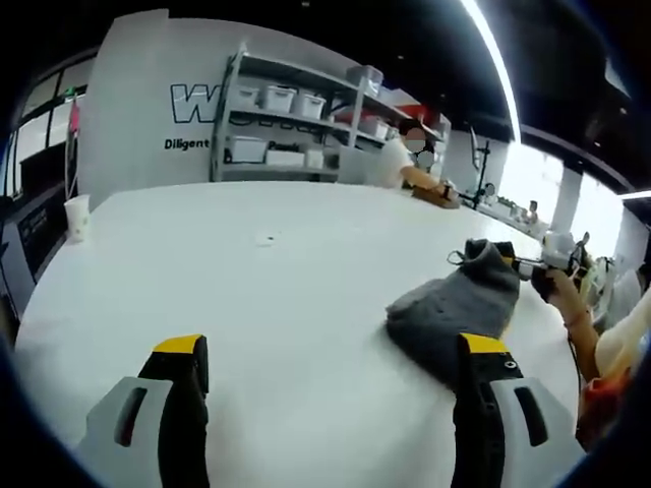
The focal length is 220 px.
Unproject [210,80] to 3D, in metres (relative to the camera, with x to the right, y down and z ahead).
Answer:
(-1.357, -1.849, 1.623)

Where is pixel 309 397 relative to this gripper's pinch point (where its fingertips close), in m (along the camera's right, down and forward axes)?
(-0.013, 0.068, 0.012)

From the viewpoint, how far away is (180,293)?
20.4cm

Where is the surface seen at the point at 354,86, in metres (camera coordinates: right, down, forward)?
(0.300, -1.932, 2.127)

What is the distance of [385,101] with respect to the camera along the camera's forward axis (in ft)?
8.60

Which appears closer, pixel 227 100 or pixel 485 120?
pixel 227 100

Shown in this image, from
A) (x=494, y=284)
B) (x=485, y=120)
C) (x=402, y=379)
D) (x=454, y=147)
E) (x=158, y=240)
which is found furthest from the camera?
(x=454, y=147)

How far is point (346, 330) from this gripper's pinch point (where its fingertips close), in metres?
0.10

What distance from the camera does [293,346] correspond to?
182 mm

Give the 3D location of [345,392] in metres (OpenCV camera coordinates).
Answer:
(0.012, 0.120, 0.144)

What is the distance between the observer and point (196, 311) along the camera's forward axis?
7.43 inches

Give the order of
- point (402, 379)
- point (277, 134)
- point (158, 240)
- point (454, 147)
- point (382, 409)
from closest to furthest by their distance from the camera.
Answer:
point (382, 409), point (402, 379), point (158, 240), point (277, 134), point (454, 147)

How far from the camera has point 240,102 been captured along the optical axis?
64.58 inches

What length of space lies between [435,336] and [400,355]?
0.04 m

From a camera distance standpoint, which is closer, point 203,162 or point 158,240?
point 158,240

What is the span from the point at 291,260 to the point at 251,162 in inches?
84.12

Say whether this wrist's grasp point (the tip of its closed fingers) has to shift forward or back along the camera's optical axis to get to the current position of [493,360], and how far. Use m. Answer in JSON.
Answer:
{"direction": "back", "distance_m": 0.056}

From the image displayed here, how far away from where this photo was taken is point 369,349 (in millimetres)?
192

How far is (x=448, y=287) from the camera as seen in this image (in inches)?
9.66

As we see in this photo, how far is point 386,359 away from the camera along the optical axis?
0.18 m

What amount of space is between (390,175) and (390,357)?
4.870ft

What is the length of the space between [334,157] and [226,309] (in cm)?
297.1

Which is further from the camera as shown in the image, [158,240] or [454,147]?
[454,147]

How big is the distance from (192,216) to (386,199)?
0.84 meters

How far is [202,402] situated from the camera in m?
0.06

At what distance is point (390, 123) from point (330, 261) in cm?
402.0

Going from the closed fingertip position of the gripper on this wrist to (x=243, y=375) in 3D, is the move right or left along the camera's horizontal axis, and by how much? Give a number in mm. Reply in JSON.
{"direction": "left", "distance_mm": 67}
